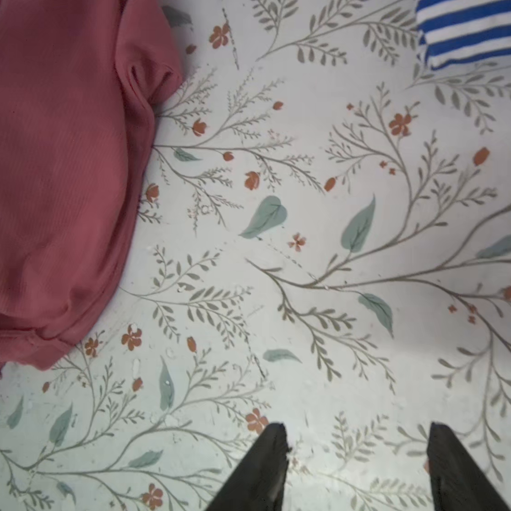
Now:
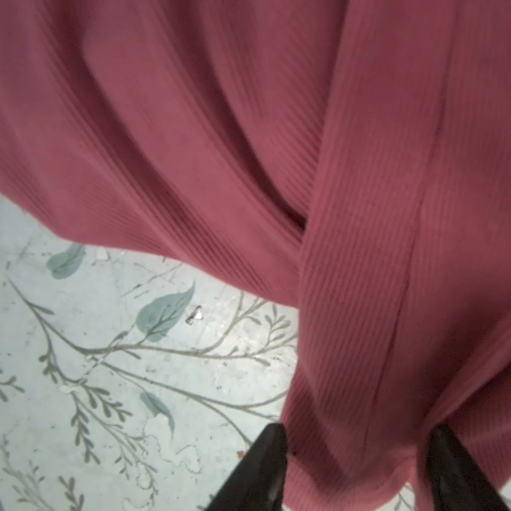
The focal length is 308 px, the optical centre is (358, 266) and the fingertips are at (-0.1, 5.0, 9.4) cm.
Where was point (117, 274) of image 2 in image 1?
[38, 413]
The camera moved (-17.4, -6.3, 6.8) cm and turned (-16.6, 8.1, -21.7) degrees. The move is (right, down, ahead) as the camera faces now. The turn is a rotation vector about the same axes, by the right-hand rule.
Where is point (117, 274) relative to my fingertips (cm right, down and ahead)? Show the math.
Same point in image 1: (38, 413)
Lens distortion: small
With the camera's turn undone = (38, 413) rotated by (16.6, -8.1, 21.7) degrees = (-73, 182)
Disparity in x = -73 - 117 = -190 px
Pixels from centre = -73 - 358 = -431 px
Depth = (focal length · move right - pixels from centre · move ahead) / disparity = (308 · (-17.4) - (-431) · 6.8) / (-190) = (-5359.2 - (-2930.8)) / (-190) = -2428.4 / (-190) = 12.8 cm
Right of the camera = (x - centre x) · depth / focal length = (117 - 358) · 12.8 / 308 = -10.0 cm
Down from the camera = (y - centre y) · depth / focal length = (274 - 266) · 12.8 / 308 = 0.3 cm
From the fingertips = (right, down, depth) - fingertips = (-10.0, 0.3, 12.8) - (-0.1, 5.0, 9.4) = (-9.9, -4.7, 3.4) cm
Would closing now pinch that exact spot? no
